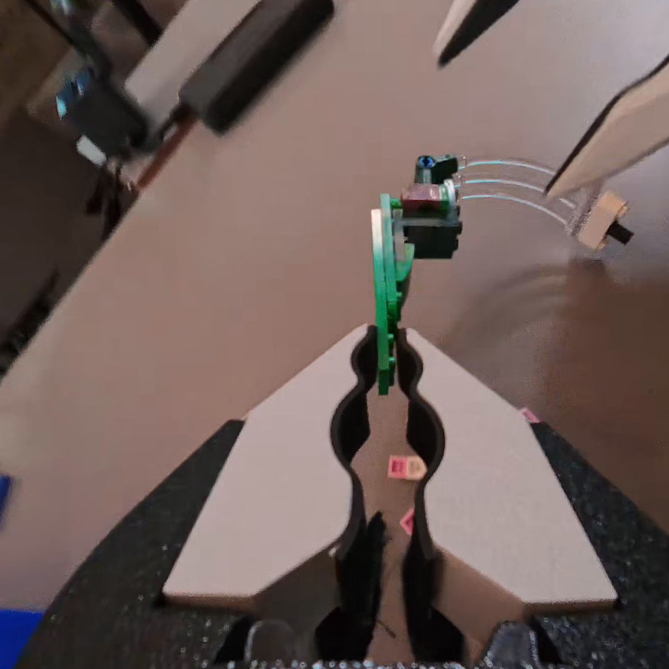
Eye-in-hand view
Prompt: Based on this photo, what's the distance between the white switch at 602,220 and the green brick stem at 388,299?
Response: Around 84mm.

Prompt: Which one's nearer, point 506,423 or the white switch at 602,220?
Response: Point 506,423.

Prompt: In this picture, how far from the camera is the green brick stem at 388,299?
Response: Around 143mm.

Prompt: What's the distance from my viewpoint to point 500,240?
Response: Around 208mm.

